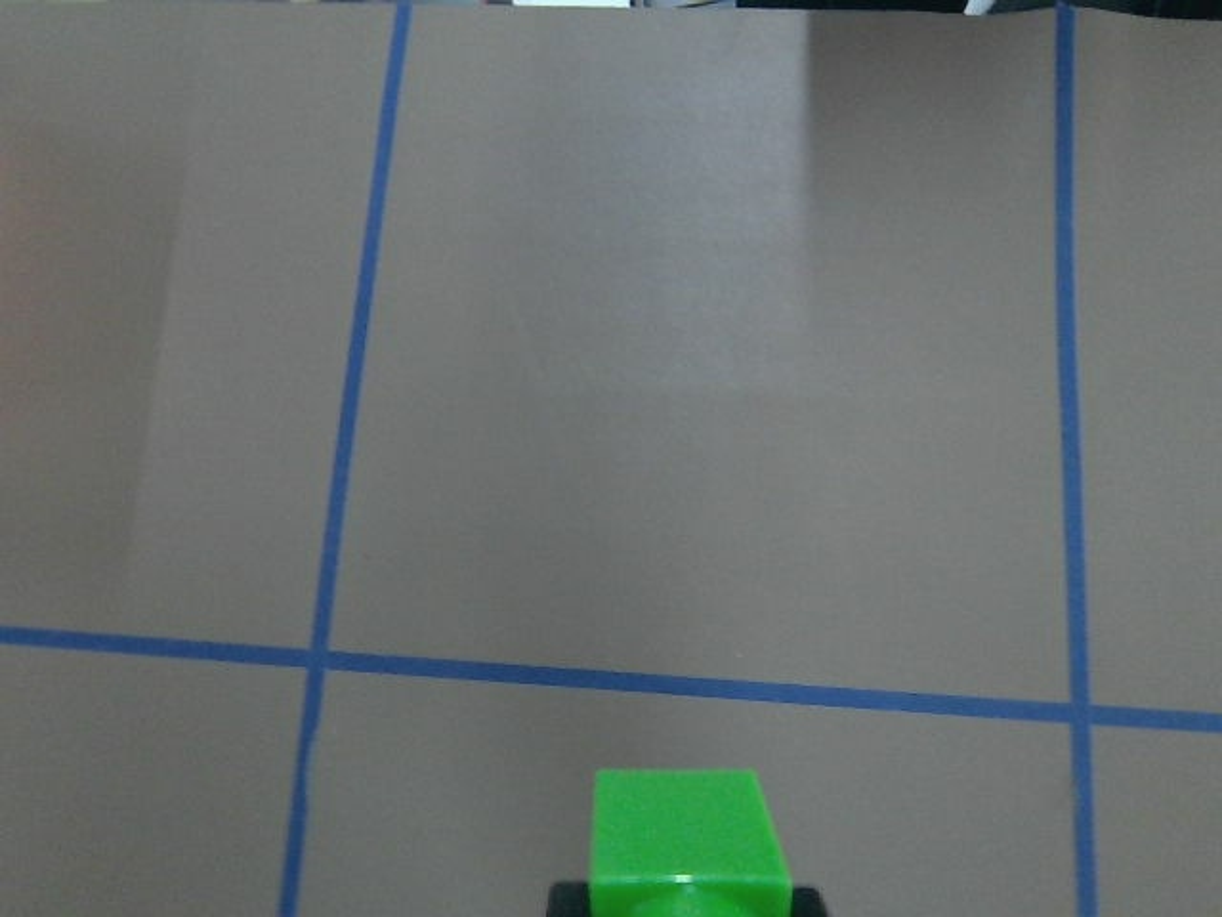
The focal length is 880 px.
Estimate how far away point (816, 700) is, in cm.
45.9
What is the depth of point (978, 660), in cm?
45.9
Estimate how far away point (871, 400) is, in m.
0.488
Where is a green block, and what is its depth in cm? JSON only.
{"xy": [684, 839], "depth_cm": 15.2}
